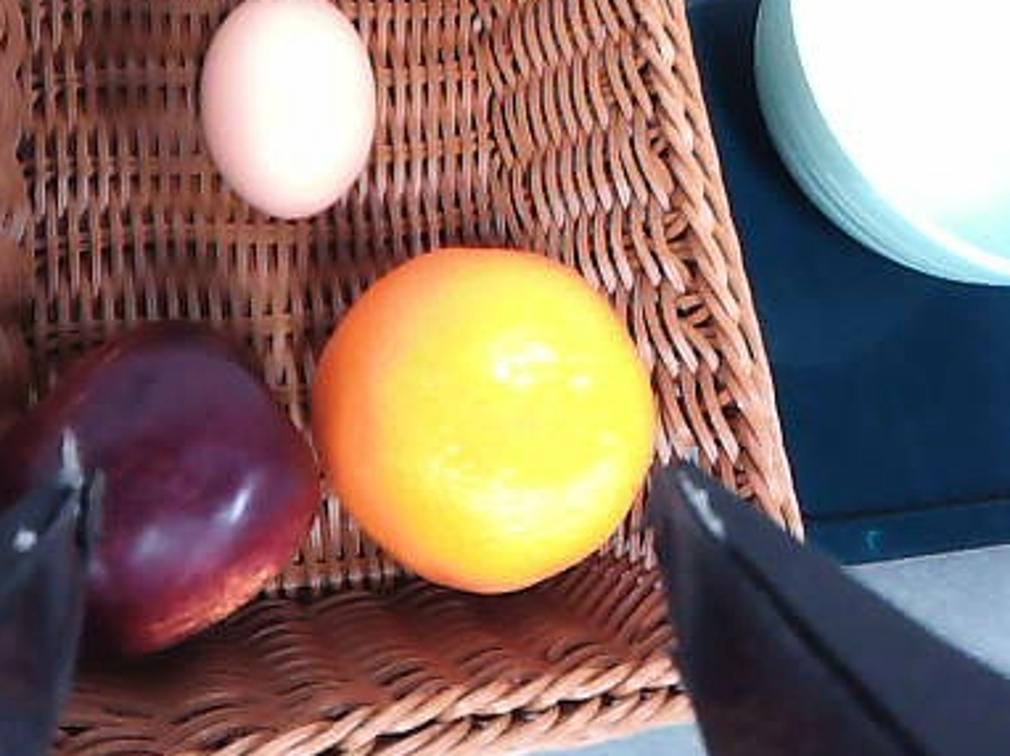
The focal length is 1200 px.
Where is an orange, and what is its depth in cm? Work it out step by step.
Position in the image: (479, 384)
Endpoints: (374, 288), (597, 543)
Size in the image = √((597 - 374)² + (543 - 288)²) = 339 px
Physical size ≈ 7.3 cm
Depth = focal length × physical size / size in the image = 1200 × 7.3 / 339 = 25.8 cm
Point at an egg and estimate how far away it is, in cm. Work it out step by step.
Position in the image: (286, 70)
Endpoints: (202, 103), (374, 103)
Size in the image = 374 - 202 = 172 px
Physical size ≈ 4.2 cm
Depth = focal length × physical size / size in the image = 1200 × 4.2 / 172 = 29.3 cm
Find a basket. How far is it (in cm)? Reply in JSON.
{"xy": [40, 207], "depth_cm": 30.0}
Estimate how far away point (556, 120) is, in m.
0.329
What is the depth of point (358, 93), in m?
0.295
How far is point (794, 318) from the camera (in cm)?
36.6
